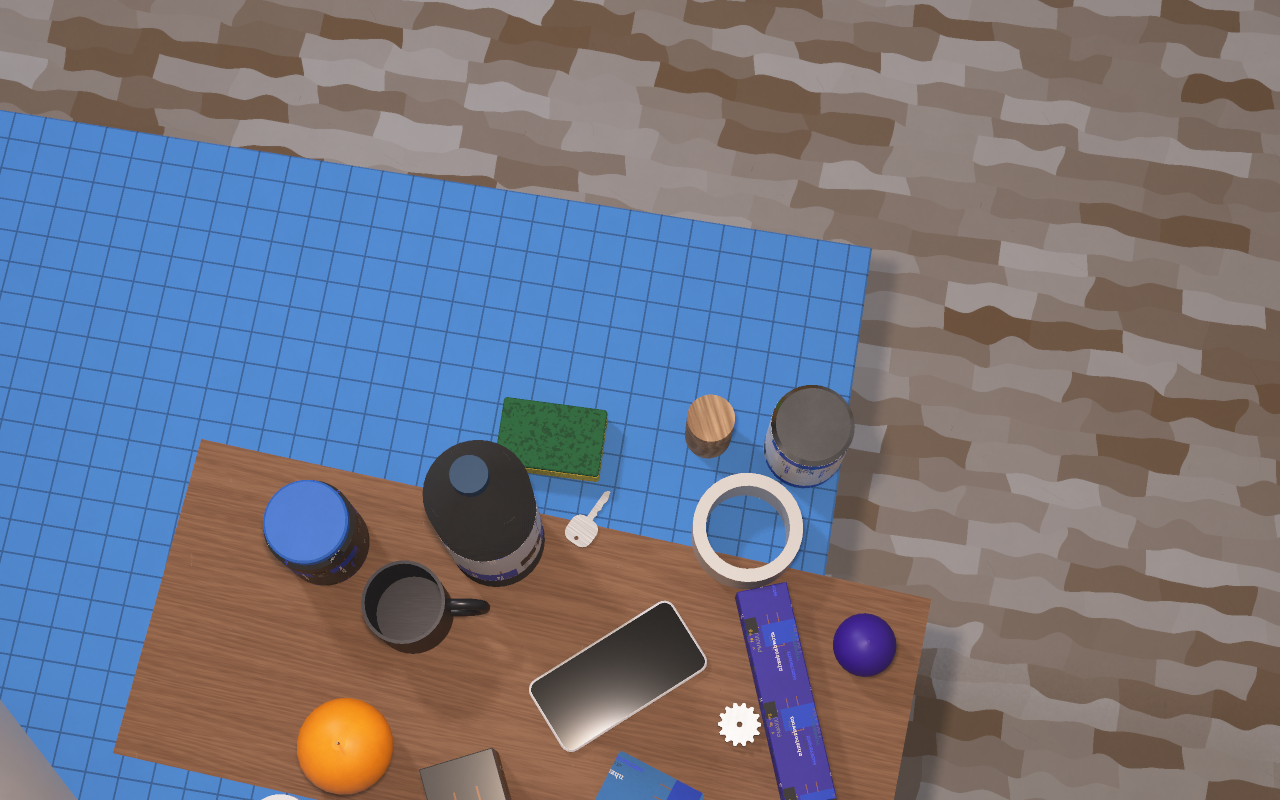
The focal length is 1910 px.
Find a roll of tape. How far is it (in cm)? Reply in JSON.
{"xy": [765, 493], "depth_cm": 174.9}
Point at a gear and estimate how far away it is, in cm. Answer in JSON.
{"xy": [732, 722], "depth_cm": 172.1}
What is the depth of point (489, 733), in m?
1.730
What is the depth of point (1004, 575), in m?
2.699
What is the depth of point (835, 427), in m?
1.684
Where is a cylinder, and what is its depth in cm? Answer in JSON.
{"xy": [709, 426], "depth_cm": 172.1}
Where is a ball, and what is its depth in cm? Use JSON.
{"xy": [864, 645], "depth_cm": 169.3}
